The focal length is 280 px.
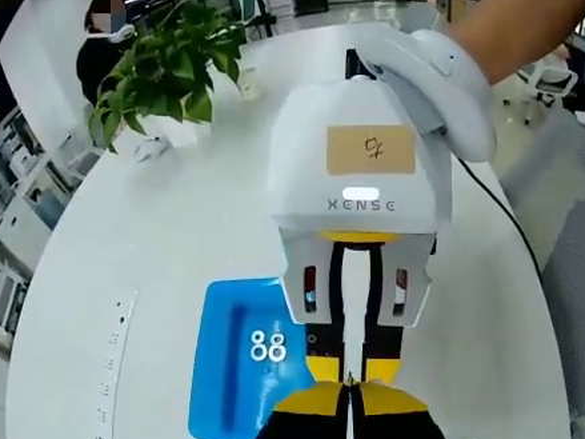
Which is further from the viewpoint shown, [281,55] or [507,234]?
[281,55]

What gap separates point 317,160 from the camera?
0.082m

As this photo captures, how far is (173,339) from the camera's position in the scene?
324 millimetres

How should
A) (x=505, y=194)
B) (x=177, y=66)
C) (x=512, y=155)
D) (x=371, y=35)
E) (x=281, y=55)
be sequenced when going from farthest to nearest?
(x=512, y=155) > (x=281, y=55) > (x=177, y=66) > (x=505, y=194) > (x=371, y=35)

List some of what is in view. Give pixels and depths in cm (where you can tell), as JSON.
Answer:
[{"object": "tweezers", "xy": [347, 375]}, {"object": "container", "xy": [225, 380], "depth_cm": 26.5}]

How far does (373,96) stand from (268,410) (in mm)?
282

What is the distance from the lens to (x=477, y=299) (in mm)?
249

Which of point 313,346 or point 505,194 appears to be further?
point 505,194

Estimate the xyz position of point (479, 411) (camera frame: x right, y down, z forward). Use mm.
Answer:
(169, 179, 174)

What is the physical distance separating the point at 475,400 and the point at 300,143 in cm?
27.3

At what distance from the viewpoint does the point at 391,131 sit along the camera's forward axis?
3.05 inches

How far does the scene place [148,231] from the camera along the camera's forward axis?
485 millimetres

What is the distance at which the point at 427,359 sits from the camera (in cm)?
22.8

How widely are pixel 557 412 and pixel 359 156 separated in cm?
32.1

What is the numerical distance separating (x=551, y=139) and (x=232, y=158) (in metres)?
0.548

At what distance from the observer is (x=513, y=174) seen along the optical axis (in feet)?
1.054

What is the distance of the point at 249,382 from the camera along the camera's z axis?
26.2cm

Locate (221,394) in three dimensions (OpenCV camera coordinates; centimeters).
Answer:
(-8.5, 18.1, 25.4)
